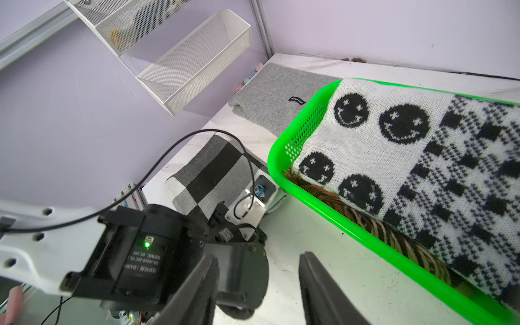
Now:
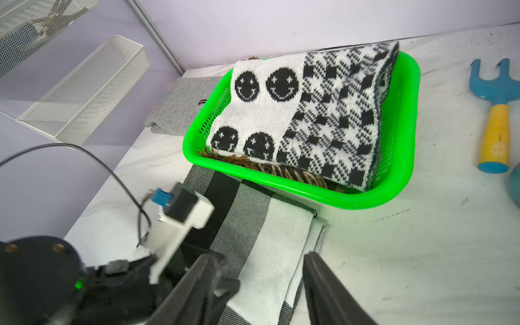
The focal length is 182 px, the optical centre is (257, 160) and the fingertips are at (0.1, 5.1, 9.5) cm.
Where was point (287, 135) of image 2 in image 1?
[404, 193]
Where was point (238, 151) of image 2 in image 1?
[330, 187]
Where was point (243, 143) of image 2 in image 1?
[339, 181]
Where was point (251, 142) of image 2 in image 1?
[351, 183]
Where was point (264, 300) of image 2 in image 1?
out of view
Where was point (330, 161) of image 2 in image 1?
[470, 255]
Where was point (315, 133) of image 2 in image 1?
[445, 204]
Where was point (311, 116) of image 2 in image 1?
[439, 177]
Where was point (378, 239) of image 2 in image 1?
out of view
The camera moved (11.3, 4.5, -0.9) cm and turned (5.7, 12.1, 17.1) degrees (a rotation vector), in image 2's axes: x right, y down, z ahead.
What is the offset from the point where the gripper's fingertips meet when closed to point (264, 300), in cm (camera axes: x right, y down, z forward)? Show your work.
Same point in image 1: out of view, so can't triangulate
Depth ≈ 26.2 cm
Right of the camera ≈ 1.1 cm
Down from the camera ≈ 18.8 cm
Offset = (right, down, depth) - fingertips = (1.1, 18.8, 26.2) - (0.1, 5.1, 9.5) = (1.0, 13.7, 16.7) cm
Between the fingers? no
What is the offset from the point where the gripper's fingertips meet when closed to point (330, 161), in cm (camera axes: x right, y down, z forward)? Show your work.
Same point in image 1: (470, 255)
Lens distortion: small
With the camera's turn undone = (470, 255) rotated by (-5.7, -12.1, -17.1) degrees = (418, 205)
Shift in x = 418 - 330 = 88 px
Pixels from centre = 418 - 257 = 161 px
Depth = (focal length * move right - pixels from centre * move ahead) / shift = (182 * 11.3 - 161 * (-0.9)) / 88 = (2056.6 - (-144.9)) / 88 = 2201.5 / 88 = 25.0 cm
Right of the camera = (x - centre x) * depth / focal length = (330 - 257) * 25.0 / 182 = 10.0 cm
Down from the camera = (y - centre y) * depth / focal length = (161 - 160) * 25.0 / 182 = 0.1 cm
Offset = (right, down, depth) - fingertips = (10.0, 0.1, 25.0) - (0.1, 5.1, 9.5) = (9.9, -5.0, 15.5) cm
Between the fingers? no
